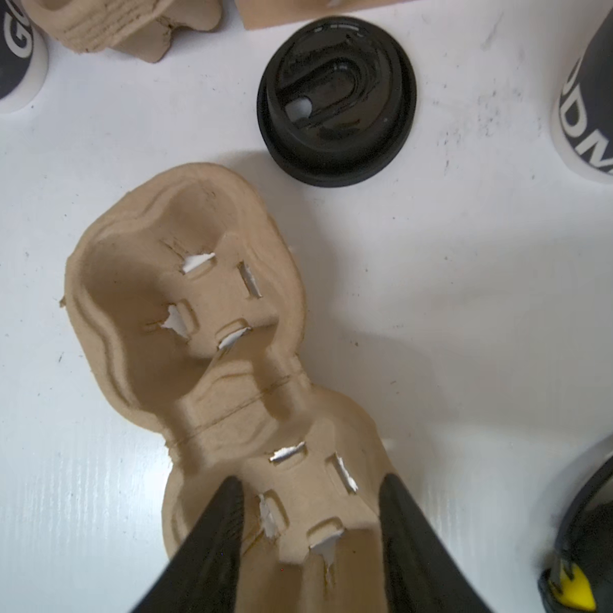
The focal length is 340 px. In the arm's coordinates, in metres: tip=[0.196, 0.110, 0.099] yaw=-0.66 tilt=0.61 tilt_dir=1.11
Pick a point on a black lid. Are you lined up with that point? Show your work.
Black lid: pixel (336, 100)
Going straight down, the gripper lands at: (331, 421)
Offset right in the picture ~ 0.006 m
Offset up in the picture ~ 0.158 m
Picture right, in the arm's axes = (cos(yaw), sin(yaw)) = (cos(-0.66), sin(-0.66)) = (0.790, -0.613)
Picture up, in the arm's axes = (-sin(yaw), cos(yaw)) = (0.613, 0.790)
Move = offset right * picture right + offset up * picture up = 0.006 * (0.790, -0.613) + 0.158 * (0.613, 0.790) = (0.102, 0.121) m
Target = tip + move = (0.196, 0.110) + (0.102, 0.121) = (0.298, 0.231) m
Distance to move = sqrt(0.102**2 + 0.121**2) = 0.158 m
Lined up (within 0.02 m)? 0.158 >= 0.02, so no
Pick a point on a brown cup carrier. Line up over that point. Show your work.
Brown cup carrier: pixel (186, 303)
Going straight down, the gripper lands at: (331, 421)
Offset right in the picture ~ -0.083 m
Offset up in the picture ~ 0.061 m
Picture right, in the arm's axes = (cos(yaw), sin(yaw)) = (cos(-0.66), sin(-0.66)) = (0.790, -0.613)
Picture up, in the arm's axes = (-sin(yaw), cos(yaw)) = (0.613, 0.790)
Move = offset right * picture right + offset up * picture up = -0.083 * (0.790, -0.613) + 0.061 * (0.613, 0.790) = (-0.028, 0.099) m
Target = tip + move = (0.196, 0.110) + (-0.028, 0.099) = (0.168, 0.209) m
Distance to move = sqrt((-0.028)**2 + 0.099**2) = 0.103 m
Lined up before moving (within 0.02 m)? 0.103 >= 0.02, so no
